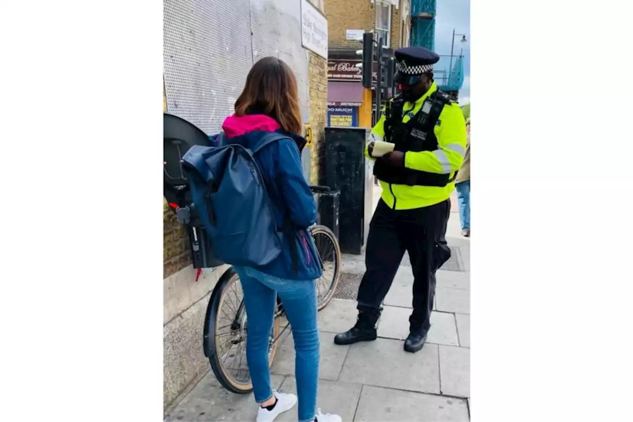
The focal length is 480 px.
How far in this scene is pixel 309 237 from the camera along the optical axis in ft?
7.12

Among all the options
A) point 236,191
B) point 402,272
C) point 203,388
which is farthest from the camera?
point 402,272

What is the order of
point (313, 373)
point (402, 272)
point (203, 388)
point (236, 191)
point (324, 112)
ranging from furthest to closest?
point (324, 112) → point (402, 272) → point (203, 388) → point (313, 373) → point (236, 191)

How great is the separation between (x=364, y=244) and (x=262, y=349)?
12.0 ft

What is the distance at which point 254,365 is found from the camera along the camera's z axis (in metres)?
2.38

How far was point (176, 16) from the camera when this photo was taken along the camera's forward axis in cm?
262

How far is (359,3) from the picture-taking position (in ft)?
50.1

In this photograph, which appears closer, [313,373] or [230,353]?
[313,373]

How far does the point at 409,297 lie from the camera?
14.2 ft

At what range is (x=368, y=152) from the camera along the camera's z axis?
2891 mm

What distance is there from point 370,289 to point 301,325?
49.6 inches

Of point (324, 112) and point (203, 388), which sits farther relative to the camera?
point (324, 112)

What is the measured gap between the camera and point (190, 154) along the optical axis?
188 cm

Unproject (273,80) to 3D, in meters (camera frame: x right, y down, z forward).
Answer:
(-0.18, -0.55, 2.03)

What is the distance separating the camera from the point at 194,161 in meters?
1.84

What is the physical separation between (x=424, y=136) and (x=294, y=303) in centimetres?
136

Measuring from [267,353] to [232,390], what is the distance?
17.5 inches

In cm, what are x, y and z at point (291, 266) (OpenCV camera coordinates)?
(-11, 24, 204)

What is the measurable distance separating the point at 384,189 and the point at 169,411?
1.83m

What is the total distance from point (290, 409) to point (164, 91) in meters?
1.82

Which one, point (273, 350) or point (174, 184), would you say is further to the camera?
point (273, 350)

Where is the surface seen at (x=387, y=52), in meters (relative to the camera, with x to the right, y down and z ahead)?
(1.36, -3.02, 9.20)

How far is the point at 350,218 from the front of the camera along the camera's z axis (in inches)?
218
